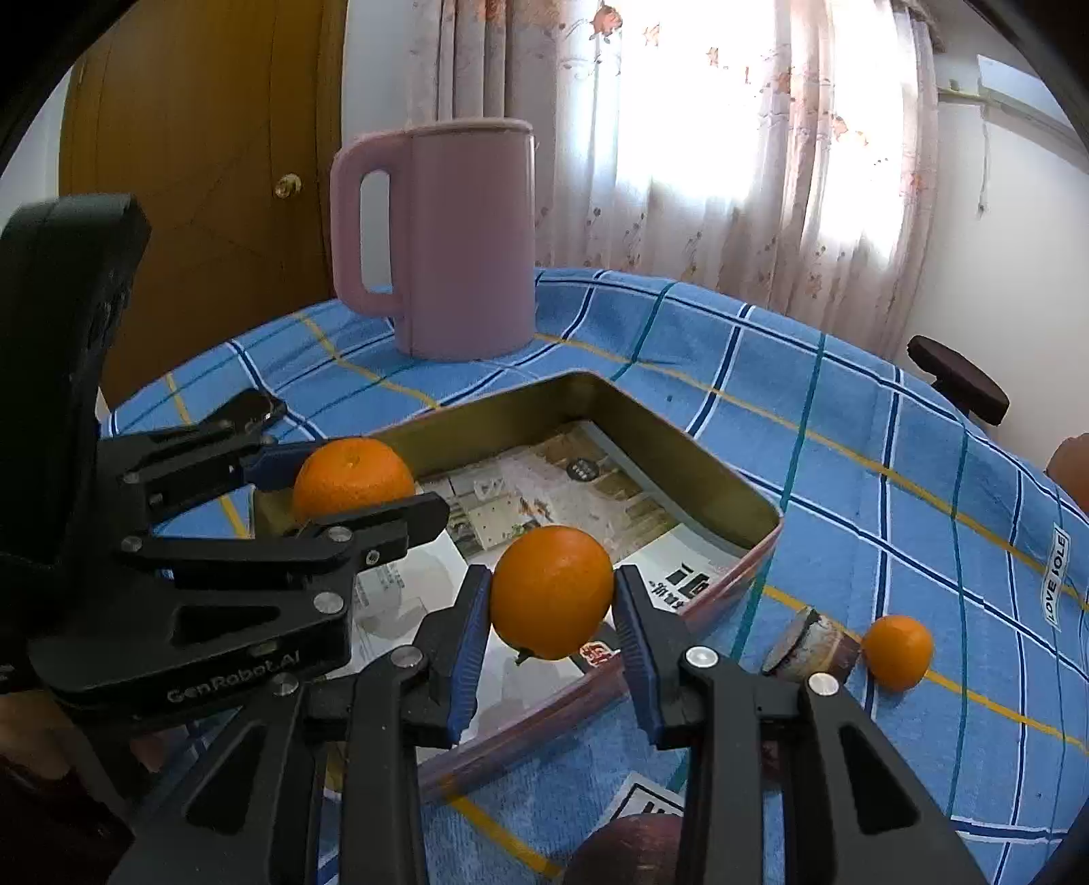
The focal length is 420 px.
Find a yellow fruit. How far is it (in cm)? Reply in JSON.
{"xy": [553, 578], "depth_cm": 10.5}
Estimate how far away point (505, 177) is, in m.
0.272
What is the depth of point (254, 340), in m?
0.330
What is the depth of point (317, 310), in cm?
38.0
